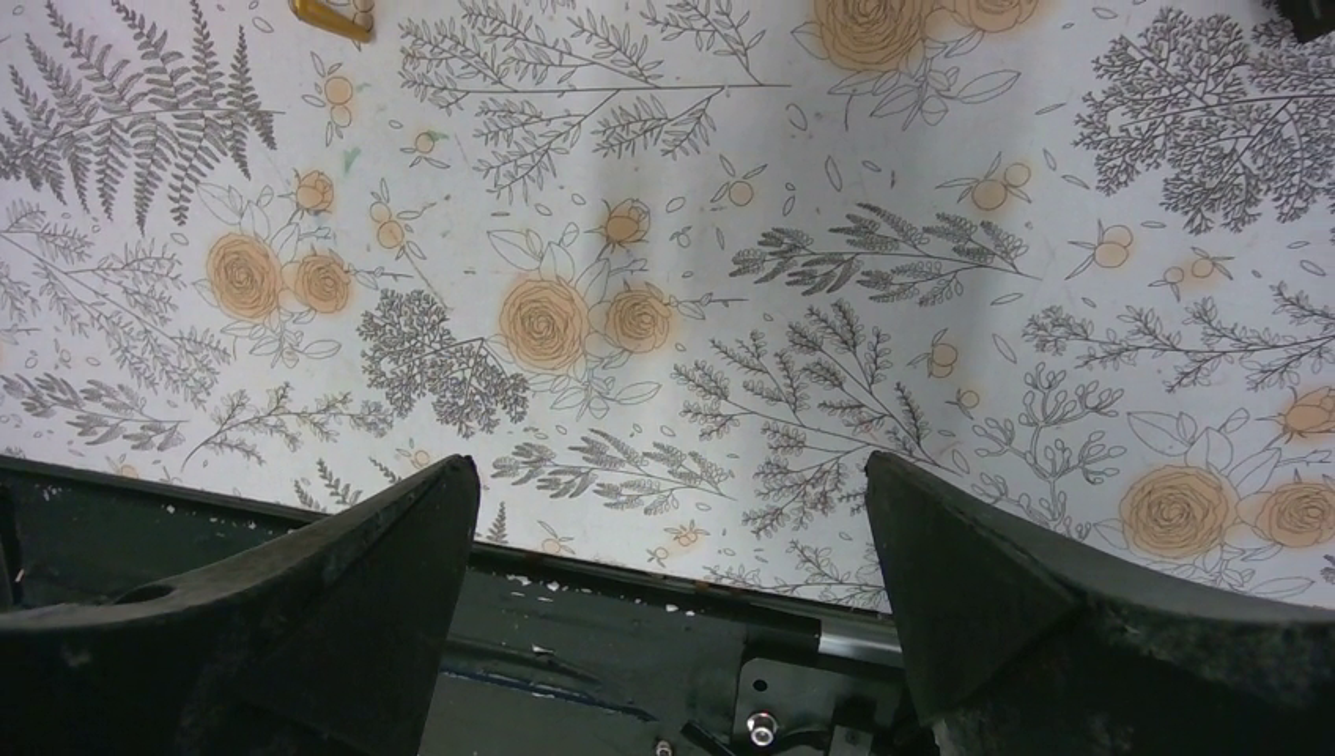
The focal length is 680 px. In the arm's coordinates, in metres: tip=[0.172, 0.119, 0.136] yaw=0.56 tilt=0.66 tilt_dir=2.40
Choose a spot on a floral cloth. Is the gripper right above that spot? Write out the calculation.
Floral cloth: pixel (660, 251)
Going straight down, the gripper lands at: (740, 353)
Gap right in the picture: about -0.032 m
Gap up in the picture: about 0.040 m
Picture right, in the arm's axes = (cos(yaw), sin(yaw)) = (cos(0.56), sin(0.56)) = (0.847, 0.531)
Picture up, in the arm's axes = (-sin(yaw), cos(yaw)) = (-0.531, 0.847)
Move = gap right * picture right + gap up * picture up = -0.032 * (0.847, 0.531) + 0.040 * (-0.531, 0.847) = (-0.048, 0.017) m
Target = tip + move = (0.172, 0.119) + (-0.048, 0.017) = (0.124, 0.136) m
Distance to move = sqrt((-0.048)^2 + 0.017^2) = 0.051 m
Lined up (within 0.02 m)? 0.051 >= 0.02, so no
